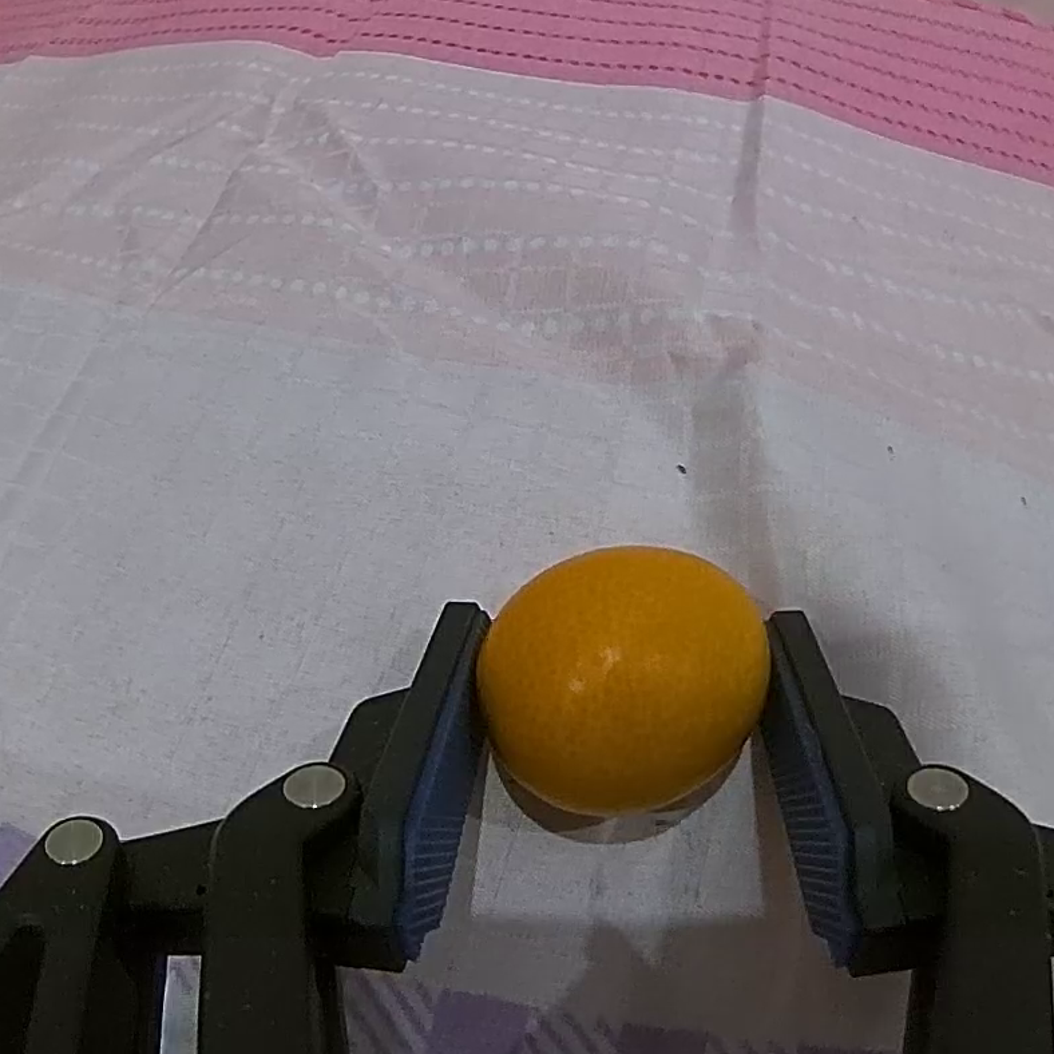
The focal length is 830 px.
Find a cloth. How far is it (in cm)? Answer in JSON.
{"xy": [289, 290], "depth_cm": 17.3}
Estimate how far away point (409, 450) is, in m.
0.149
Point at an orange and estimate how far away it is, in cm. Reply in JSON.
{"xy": [623, 670], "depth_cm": 9.4}
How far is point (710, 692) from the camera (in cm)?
9.6
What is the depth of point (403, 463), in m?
0.147
